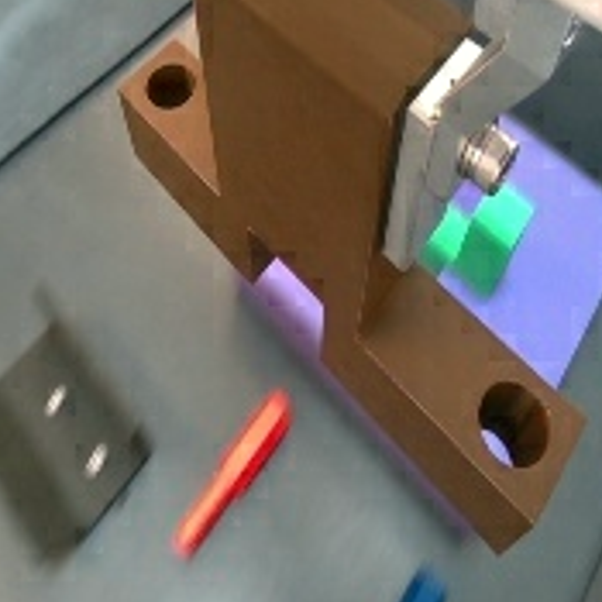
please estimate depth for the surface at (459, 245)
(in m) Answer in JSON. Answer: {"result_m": 0.401}
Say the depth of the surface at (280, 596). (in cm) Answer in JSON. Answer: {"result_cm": 37.1}
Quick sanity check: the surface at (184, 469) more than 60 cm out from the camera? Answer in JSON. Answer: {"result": false}
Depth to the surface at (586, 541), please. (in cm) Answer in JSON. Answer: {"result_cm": 39.2}
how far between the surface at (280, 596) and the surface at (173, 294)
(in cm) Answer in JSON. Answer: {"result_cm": 19.6}
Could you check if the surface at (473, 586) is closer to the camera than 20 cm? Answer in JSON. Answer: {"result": false}
